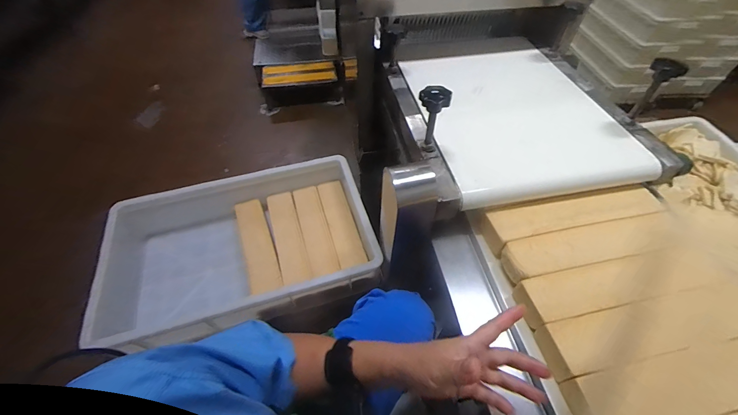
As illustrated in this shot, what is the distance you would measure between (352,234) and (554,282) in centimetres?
51.7

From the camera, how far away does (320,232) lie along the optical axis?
909 mm

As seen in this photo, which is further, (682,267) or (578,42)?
(578,42)

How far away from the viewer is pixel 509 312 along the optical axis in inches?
13.27

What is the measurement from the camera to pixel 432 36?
110.5 cm

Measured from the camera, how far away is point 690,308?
1.606 ft

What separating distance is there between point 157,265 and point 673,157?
1217 mm

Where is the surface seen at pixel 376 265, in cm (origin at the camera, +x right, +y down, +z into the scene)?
(1.7, 13.5, 72.5)

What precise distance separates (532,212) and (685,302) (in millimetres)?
255

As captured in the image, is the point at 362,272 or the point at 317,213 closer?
the point at 362,272

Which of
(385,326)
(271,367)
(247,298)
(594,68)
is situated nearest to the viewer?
(271,367)

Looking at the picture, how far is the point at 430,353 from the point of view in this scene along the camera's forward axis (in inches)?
12.17

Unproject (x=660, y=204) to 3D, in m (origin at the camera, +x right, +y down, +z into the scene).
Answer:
(0.548, -0.005, 0.591)

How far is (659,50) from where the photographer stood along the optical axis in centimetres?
189.1

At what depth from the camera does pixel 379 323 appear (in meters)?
0.525

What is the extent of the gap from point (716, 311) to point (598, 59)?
2319 millimetres

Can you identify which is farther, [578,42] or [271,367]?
[578,42]

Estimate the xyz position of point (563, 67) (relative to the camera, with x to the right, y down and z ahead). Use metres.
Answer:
(0.537, -0.387, 0.868)

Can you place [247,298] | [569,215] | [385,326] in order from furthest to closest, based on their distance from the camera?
[247,298]
[569,215]
[385,326]

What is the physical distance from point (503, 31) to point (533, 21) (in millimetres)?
94

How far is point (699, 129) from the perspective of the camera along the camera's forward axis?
90.9 cm

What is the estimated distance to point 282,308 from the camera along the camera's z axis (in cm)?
74.0

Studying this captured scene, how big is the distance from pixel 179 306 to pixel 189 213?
0.248 meters
